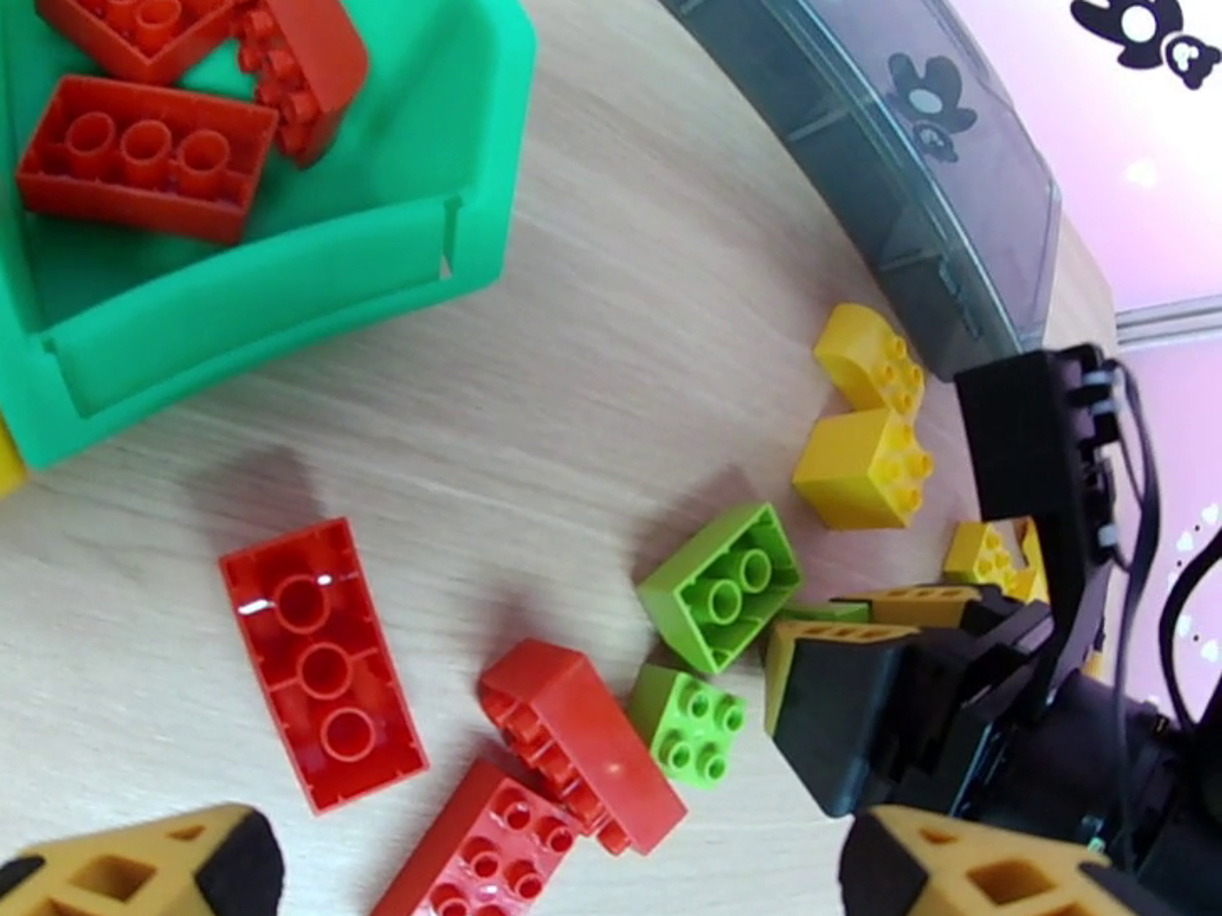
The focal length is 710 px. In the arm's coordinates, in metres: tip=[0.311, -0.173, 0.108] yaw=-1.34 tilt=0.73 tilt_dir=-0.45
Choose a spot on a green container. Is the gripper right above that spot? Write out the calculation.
Green container: at (264, 303)
Where the gripper would land: (397, 730)
Offset right in the picture ≈ -0.036 m
Offset up in the picture ≈ 0.092 m
Picture right, in the arm's axes = (cos(yaw), sin(yaw)) = (cos(-1.34), sin(-1.34)) = (0.229, -0.973)
Picture up, in the arm's axes = (-sin(yaw), cos(yaw)) = (0.973, 0.229)
Move = offset right × picture right + offset up × picture up = -0.036 × (0.229, -0.973) + 0.092 × (0.973, 0.229) = (0.081, 0.056) m
New position = tip + move = (0.311, -0.173) + (0.081, 0.056) = (0.392, -0.117) m
Length of the move = √(0.081² + 0.056²) = 0.098 m
Lined up (within 0.02 m)? 0.098 ≥ 0.02, so no
